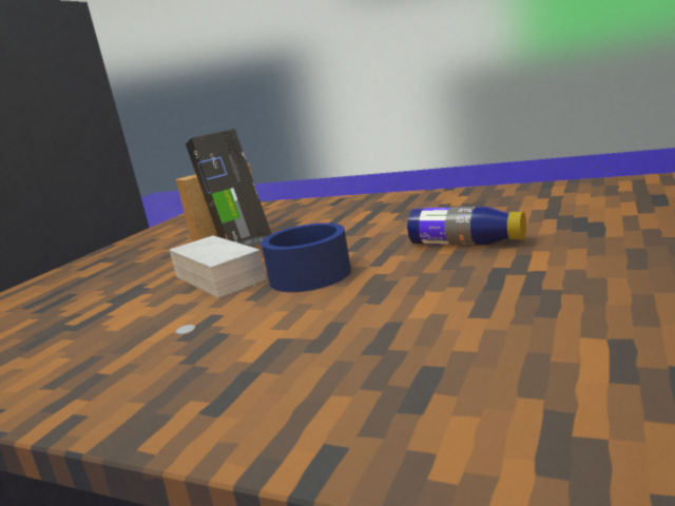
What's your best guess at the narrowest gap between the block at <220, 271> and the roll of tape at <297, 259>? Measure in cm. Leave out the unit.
0.5

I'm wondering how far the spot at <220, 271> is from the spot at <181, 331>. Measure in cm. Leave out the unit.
9.2

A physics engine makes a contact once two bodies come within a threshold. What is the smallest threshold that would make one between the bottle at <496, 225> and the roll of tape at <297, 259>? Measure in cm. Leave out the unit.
7.7

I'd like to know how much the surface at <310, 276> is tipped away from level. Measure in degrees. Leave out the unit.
90

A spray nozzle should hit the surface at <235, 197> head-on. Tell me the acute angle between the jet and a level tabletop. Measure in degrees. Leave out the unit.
17

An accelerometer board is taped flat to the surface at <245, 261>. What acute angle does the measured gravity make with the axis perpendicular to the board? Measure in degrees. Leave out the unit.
89

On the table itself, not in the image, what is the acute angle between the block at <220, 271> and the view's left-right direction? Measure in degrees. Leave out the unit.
53

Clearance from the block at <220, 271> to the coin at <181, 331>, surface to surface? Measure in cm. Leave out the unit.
6.6

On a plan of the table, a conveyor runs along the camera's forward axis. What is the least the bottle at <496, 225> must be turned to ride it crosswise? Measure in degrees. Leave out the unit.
30

